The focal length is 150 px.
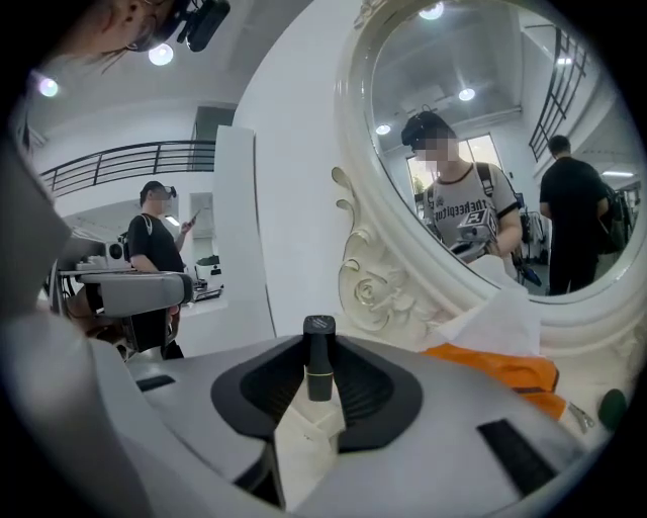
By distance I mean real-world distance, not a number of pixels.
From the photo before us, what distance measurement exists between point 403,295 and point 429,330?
62 millimetres

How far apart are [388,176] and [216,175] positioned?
964 millimetres

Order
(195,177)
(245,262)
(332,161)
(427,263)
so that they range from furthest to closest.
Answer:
(195,177) > (245,262) > (332,161) > (427,263)

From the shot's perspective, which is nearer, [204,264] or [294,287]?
[294,287]

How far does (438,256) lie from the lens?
15.8cm

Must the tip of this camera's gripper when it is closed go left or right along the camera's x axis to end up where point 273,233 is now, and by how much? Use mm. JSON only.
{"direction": "left", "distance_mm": 226}

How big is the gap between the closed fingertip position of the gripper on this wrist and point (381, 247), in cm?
16.3

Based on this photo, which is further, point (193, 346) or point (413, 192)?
point (193, 346)

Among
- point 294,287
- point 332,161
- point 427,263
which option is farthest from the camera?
point 294,287

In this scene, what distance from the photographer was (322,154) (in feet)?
1.04

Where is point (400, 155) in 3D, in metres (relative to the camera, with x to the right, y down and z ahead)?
(0.124, -0.165, 0.205)

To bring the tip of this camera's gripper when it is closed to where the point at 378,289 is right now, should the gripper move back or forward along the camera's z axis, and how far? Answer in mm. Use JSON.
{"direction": "forward", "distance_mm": 120}

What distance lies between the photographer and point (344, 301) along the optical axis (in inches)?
11.92

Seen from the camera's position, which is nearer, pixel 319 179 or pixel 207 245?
pixel 319 179

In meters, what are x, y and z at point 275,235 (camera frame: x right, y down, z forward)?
(-0.217, -0.099, 0.661)

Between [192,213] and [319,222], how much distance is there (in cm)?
392.9

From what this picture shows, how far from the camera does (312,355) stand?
9.9cm

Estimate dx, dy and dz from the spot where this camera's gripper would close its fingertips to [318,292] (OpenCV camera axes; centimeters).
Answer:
(-0.7, 4.6, 31.1)

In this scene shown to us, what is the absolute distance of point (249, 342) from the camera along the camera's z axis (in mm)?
884

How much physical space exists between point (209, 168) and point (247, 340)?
3958 millimetres

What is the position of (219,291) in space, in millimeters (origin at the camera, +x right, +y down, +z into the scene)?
(-852, 283, 1096)

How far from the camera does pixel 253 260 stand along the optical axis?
87.6cm

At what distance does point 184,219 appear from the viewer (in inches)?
105.03

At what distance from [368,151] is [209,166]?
430.5cm

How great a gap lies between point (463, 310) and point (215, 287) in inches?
62.29

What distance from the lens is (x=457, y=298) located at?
0.455 feet

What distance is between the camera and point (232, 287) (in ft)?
2.67
